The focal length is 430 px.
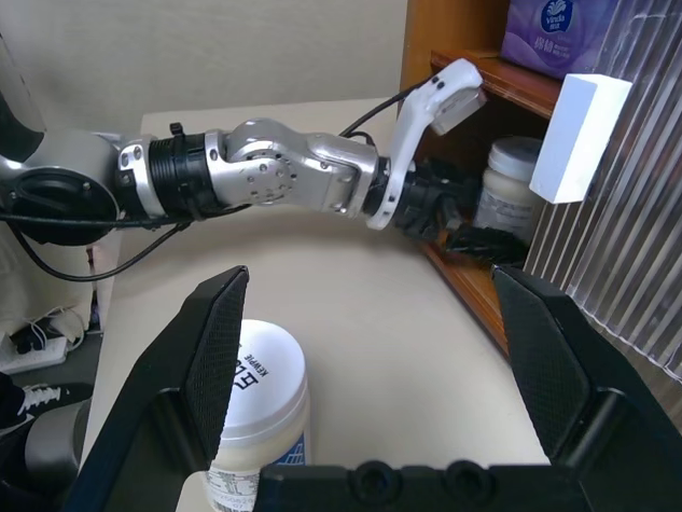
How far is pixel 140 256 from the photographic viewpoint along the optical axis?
36.4cm

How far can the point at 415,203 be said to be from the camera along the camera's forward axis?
0.32 meters

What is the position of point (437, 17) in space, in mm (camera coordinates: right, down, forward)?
(75, -185, 328)

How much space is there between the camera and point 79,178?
27.1 cm

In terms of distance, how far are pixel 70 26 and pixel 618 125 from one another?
0.94 meters

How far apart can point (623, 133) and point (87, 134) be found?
0.32 metres

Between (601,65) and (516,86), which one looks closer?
(601,65)

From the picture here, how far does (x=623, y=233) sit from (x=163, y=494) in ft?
0.72

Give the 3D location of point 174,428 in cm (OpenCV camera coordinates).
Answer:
(-2.8, 2.9, 7.0)

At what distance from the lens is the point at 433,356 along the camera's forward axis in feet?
1.05

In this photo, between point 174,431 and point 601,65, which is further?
point 601,65

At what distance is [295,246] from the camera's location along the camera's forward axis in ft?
1.37

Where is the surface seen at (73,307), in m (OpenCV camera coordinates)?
(-0.738, 0.143, 1.151)

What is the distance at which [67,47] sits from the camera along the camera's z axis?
2.620ft

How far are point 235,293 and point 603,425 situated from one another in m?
0.08

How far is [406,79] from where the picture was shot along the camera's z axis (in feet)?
1.17

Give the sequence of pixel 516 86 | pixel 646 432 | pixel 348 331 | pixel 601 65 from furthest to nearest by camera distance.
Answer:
pixel 348 331
pixel 516 86
pixel 601 65
pixel 646 432

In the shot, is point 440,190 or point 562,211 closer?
point 562,211

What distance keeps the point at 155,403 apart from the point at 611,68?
0.22 meters

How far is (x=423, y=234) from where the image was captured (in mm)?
339

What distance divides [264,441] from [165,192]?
195mm

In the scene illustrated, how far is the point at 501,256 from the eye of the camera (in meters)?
0.33

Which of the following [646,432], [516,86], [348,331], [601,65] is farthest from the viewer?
[348,331]
